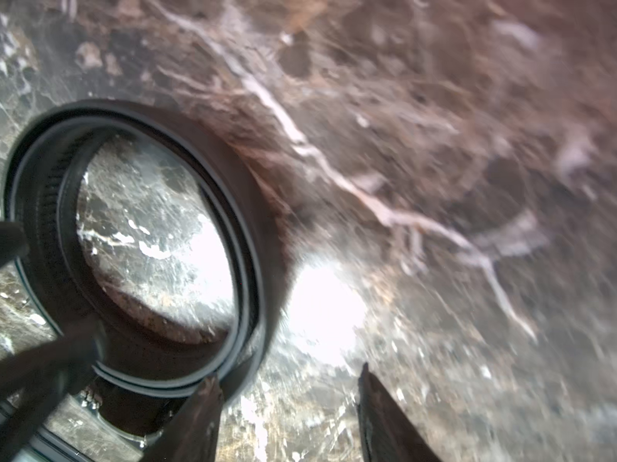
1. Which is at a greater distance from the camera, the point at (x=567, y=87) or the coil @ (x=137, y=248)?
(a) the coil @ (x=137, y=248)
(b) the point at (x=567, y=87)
a
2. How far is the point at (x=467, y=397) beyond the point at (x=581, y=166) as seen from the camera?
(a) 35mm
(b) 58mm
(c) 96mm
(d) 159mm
a
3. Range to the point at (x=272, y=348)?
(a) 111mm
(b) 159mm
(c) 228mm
b
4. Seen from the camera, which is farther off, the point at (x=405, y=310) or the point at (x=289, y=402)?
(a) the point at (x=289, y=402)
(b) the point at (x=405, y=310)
a
